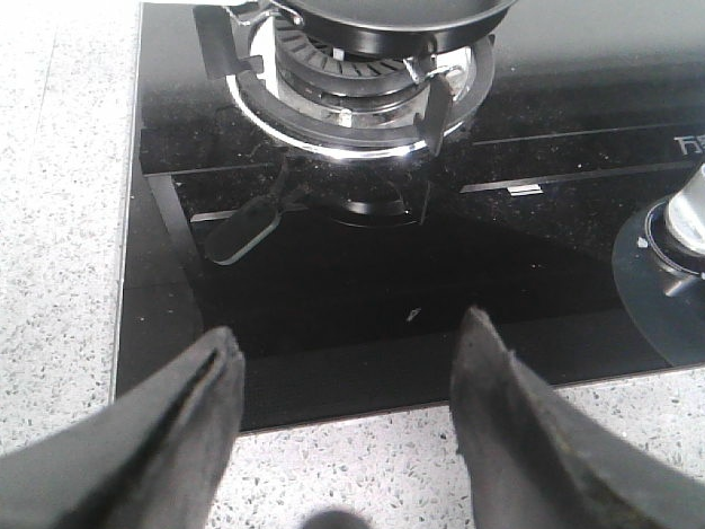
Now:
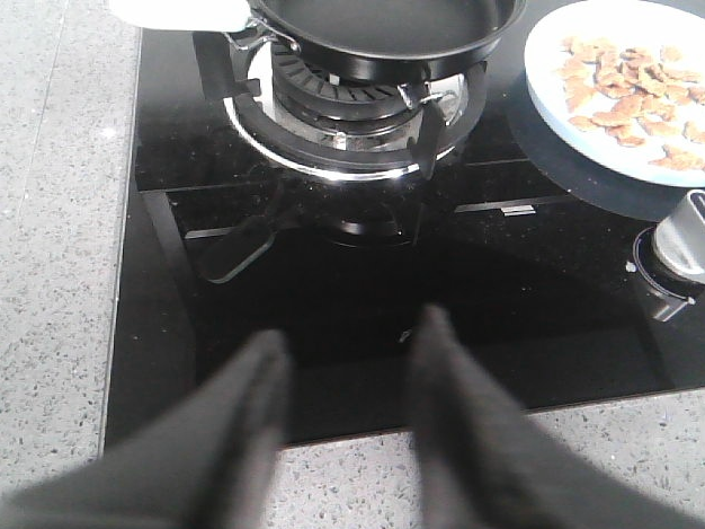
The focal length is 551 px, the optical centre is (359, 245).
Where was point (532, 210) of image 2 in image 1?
[539, 189]
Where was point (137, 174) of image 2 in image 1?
[141, 154]
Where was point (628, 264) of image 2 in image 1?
[640, 240]
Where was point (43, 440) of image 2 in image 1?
[52, 421]
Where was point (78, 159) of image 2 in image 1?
[80, 140]
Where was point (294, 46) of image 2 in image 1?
[297, 20]
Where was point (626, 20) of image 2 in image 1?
out of view
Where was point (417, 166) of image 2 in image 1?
[424, 143]
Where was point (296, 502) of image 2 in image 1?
[306, 480]
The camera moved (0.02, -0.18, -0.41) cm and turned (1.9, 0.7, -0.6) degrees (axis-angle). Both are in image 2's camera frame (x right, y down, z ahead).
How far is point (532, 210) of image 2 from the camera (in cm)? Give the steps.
In image 1: (539, 189)
Lens distortion: small
Without the rotation = (539, 189) rotated by (-1.9, -0.7, 0.6) degrees = (532, 209)
Parallax in y = 209 - 210 = -1 px, too small to triangulate
Depth: about 34.2 cm
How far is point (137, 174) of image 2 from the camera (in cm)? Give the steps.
In image 1: (141, 154)
Lens distortion: small
Without the rotation = (141, 154) rotated by (-1.9, -0.7, 0.6) degrees = (135, 170)
Parallax in y = 170 - 174 = -4 px, too small to triangulate
Depth: about 34.2 cm
